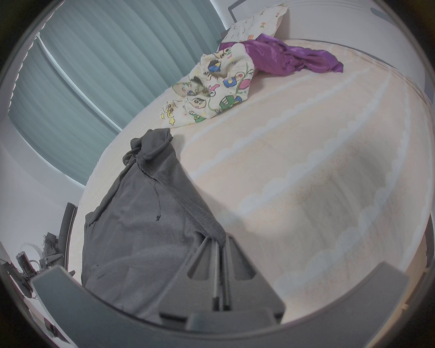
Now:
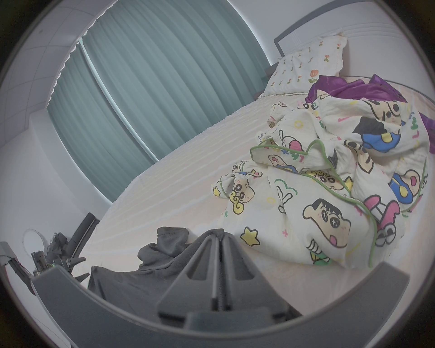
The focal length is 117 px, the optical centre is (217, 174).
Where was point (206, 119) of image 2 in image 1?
[163, 83]
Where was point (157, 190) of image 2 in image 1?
[128, 140]
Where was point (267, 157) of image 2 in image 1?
[181, 90]
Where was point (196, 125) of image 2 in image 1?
[154, 89]
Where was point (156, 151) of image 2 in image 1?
[118, 121]
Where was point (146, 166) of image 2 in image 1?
[111, 138]
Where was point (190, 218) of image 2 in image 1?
hidden
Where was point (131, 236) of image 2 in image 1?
[113, 170]
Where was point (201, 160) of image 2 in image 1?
[157, 111]
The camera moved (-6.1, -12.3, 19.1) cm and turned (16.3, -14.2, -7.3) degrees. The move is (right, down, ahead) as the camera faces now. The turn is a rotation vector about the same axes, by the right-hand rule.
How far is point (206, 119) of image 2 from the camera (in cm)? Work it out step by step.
Match in image 1: (163, 83)
Lens distortion: too large to triangulate
Depth by eye ≈ 126.0 cm
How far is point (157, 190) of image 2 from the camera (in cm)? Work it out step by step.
Match in image 1: (128, 140)
Lens distortion: too large to triangulate
Depth by eye ≈ 44.3 cm
